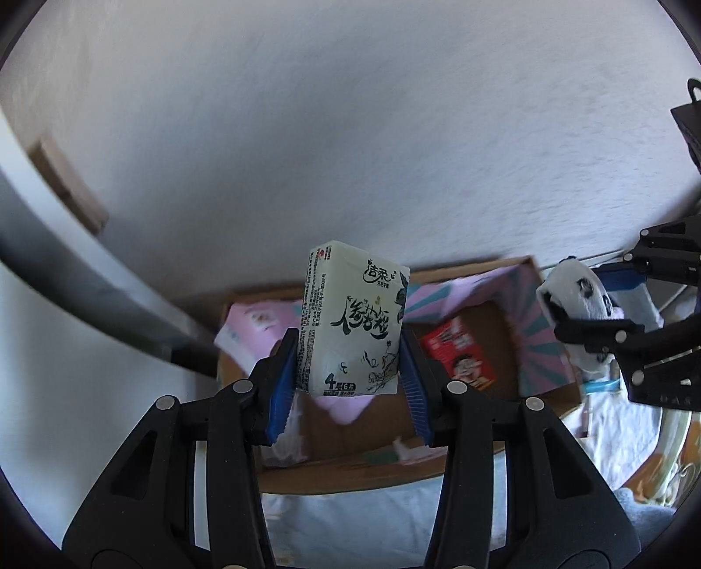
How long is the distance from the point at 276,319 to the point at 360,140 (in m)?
0.179

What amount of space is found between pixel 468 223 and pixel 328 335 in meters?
0.139

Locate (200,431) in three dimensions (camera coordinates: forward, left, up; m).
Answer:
(0.062, 0.045, -0.045)

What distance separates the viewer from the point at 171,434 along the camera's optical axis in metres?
0.051

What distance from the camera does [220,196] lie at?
0.445 feet

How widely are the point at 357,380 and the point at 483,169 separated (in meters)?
0.136

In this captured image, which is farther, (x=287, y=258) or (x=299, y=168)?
(x=287, y=258)

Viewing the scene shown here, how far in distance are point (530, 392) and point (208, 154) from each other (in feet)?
1.119

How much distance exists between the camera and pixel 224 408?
6.4 centimetres

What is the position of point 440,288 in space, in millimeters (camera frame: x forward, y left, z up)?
(223, -78, -7)

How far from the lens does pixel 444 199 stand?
0.523 feet

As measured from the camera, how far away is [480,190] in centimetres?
15.3

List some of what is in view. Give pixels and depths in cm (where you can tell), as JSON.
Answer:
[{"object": "white tissue pack", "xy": [352, 322], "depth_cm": 10.1}, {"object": "red packet", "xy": [458, 357], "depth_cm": 24.3}, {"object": "open cardboard box", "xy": [351, 475]}]

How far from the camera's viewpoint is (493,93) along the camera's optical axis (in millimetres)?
96

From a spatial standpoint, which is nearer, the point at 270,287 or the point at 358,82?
the point at 358,82

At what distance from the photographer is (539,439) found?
49 mm

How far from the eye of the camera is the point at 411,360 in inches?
3.74

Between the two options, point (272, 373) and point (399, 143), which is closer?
point (272, 373)
